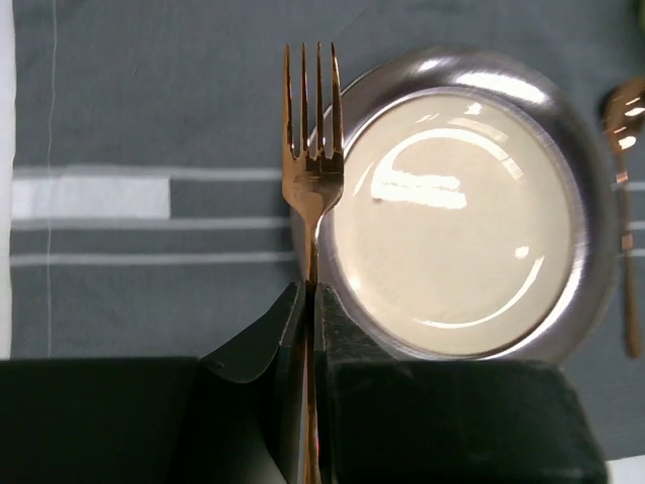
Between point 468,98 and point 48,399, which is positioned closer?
point 48,399

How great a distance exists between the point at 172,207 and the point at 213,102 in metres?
0.070

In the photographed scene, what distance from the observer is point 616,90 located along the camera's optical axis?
0.297m

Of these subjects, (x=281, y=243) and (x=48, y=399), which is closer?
(x=48, y=399)

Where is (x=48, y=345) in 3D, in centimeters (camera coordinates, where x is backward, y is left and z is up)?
(-22.3, 15.8, -5.6)

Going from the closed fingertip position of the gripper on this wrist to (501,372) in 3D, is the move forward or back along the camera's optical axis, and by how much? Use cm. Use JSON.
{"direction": "back", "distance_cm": 11.7}

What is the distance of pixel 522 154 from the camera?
0.905 feet

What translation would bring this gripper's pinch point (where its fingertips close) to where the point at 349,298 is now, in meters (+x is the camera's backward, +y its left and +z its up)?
(-0.091, -0.020, -0.015)

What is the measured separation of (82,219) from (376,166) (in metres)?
0.182

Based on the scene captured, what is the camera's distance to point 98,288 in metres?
0.228

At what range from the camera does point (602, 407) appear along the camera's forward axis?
0.290 meters

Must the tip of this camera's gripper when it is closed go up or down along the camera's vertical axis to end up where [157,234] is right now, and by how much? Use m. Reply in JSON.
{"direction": "up", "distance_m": 0.024}

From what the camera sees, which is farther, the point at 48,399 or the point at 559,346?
the point at 559,346

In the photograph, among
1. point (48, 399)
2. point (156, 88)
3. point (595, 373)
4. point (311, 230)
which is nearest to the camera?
point (48, 399)

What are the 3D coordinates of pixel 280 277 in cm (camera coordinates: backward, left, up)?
(-24.8, 2.8, -1.9)

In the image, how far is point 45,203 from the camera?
22.6 centimetres

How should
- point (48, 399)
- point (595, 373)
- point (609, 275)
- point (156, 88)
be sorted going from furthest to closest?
point (595, 373), point (609, 275), point (156, 88), point (48, 399)

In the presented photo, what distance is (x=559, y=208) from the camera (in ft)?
0.904

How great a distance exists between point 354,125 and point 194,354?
0.172 metres

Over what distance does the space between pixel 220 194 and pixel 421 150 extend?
13.6 centimetres

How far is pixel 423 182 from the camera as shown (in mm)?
265

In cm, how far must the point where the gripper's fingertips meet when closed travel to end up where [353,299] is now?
9.7

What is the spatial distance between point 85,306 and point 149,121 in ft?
0.380

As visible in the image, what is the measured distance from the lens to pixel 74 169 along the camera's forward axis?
22.9 centimetres

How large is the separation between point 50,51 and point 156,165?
3.59 inches

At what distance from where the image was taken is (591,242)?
268 mm

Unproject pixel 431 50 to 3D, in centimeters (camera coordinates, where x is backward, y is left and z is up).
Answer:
(-25.4, -6.9, 12.8)
